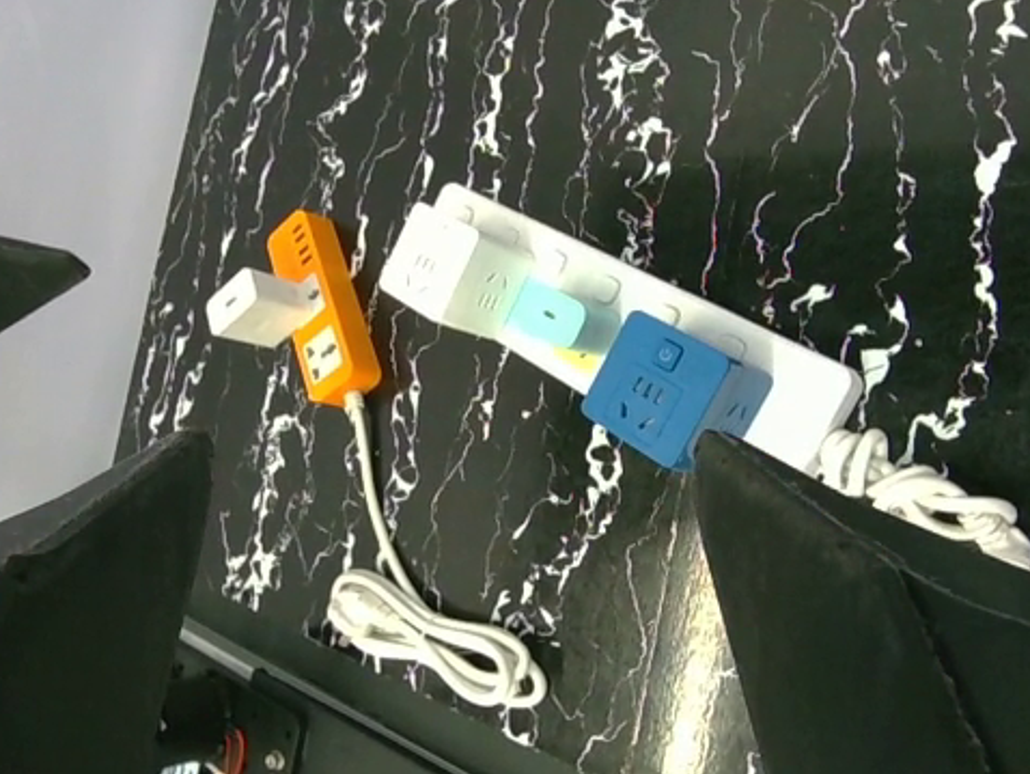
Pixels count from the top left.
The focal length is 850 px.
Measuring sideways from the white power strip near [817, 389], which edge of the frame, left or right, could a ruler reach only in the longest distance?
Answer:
Left.
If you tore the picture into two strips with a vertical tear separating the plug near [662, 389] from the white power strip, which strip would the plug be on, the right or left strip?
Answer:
Left.
